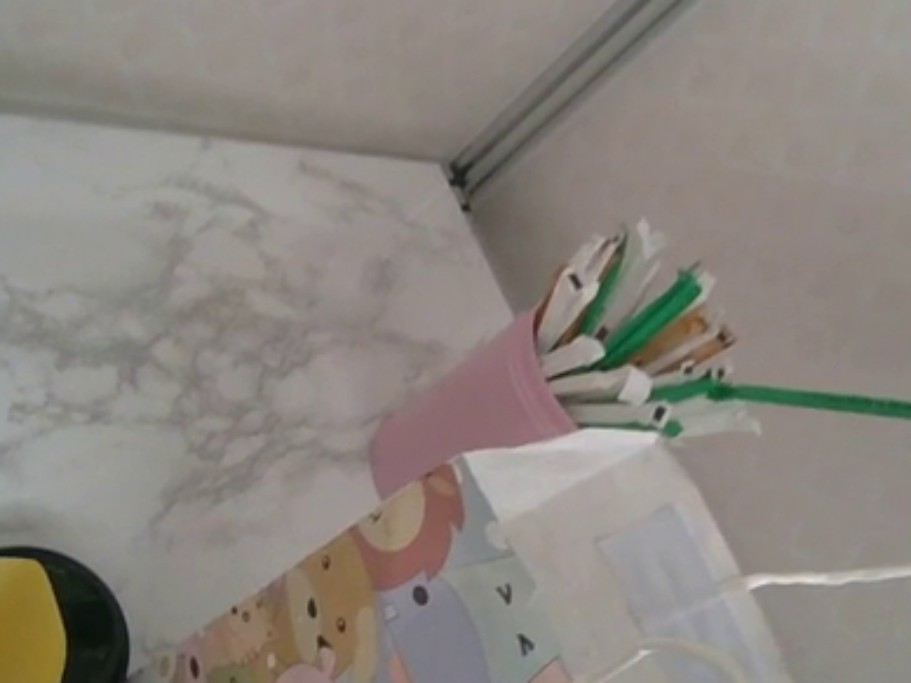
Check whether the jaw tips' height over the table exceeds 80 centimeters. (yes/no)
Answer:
no
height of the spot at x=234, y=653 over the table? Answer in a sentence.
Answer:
Its height is 12.1 centimeters.
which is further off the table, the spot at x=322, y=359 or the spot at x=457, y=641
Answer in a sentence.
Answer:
The spot at x=457, y=641 is higher.
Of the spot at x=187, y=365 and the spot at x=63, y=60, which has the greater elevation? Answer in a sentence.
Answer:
It's the spot at x=63, y=60.
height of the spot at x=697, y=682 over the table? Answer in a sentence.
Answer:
Its height is 23.0 centimeters.
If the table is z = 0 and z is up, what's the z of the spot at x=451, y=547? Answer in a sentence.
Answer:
It's 24.7 centimeters up.
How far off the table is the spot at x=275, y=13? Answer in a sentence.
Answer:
Its height is 10.5 centimeters.
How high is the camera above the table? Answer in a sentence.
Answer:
The camera is at 44.8 centimeters.
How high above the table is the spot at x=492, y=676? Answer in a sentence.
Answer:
It's 24.4 centimeters up.
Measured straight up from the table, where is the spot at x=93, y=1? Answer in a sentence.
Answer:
It's 8.1 centimeters up.
